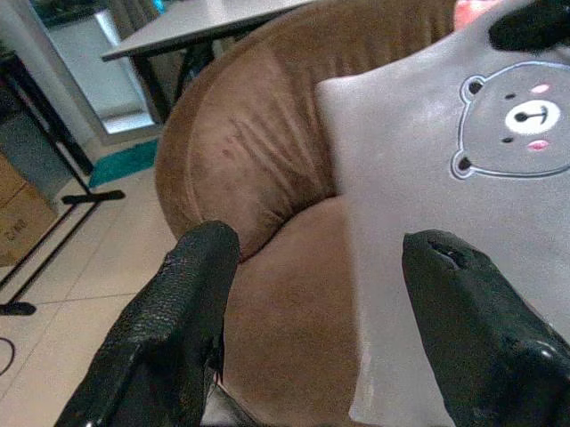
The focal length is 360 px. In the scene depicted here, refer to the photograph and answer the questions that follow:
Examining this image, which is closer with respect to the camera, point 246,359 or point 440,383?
point 440,383

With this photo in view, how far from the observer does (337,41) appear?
0.68m

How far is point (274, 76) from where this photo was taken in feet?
2.26

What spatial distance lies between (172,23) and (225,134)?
21.67 inches

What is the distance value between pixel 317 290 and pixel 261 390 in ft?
0.56

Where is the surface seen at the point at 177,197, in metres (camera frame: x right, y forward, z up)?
(-0.189, 0.611, 0.026)

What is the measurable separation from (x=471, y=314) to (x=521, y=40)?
238 mm

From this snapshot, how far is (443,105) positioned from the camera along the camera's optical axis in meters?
0.27

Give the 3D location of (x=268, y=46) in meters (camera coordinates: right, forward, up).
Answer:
(-0.041, 0.693, 0.319)

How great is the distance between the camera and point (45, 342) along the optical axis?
1154 mm

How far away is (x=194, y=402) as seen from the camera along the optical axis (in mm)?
69

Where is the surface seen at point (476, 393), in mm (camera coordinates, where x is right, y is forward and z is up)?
(34, 66, -33)

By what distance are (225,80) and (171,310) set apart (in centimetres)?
66.9

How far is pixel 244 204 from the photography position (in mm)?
671

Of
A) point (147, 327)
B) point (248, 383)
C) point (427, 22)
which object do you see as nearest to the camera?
point (147, 327)

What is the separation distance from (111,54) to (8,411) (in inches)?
39.38

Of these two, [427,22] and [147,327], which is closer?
[147,327]

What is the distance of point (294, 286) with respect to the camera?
612mm

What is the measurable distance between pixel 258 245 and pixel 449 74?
0.51 meters

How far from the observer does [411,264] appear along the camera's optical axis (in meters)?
0.10

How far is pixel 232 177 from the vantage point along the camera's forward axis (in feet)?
2.14

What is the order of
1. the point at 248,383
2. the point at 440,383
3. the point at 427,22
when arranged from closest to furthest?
the point at 440,383 → the point at 248,383 → the point at 427,22

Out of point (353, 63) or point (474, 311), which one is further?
point (353, 63)
